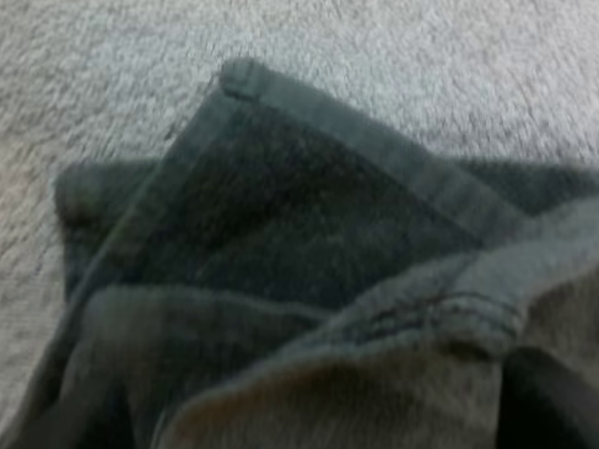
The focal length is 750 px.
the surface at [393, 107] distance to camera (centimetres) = 18
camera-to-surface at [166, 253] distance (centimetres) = 16
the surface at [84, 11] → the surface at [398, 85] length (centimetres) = 8
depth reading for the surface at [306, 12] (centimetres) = 18
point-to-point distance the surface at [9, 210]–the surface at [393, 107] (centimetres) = 9
